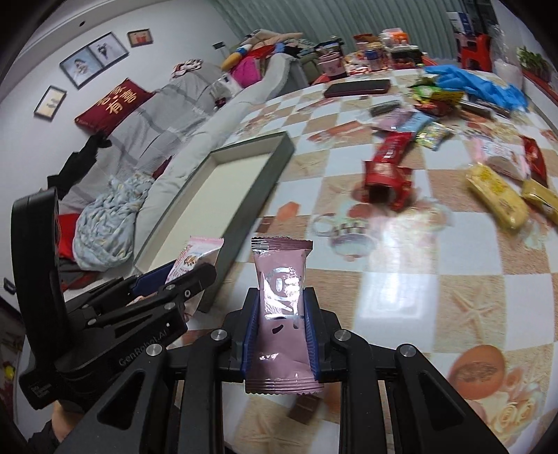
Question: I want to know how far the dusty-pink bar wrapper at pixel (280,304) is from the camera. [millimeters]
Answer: 107 millimeters

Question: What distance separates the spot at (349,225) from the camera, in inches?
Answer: 8.0 inches

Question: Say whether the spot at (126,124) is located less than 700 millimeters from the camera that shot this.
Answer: no

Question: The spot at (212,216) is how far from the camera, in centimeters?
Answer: 32.4 centimeters

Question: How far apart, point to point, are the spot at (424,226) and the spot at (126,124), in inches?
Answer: 73.1 inches

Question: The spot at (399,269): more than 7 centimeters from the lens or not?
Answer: yes

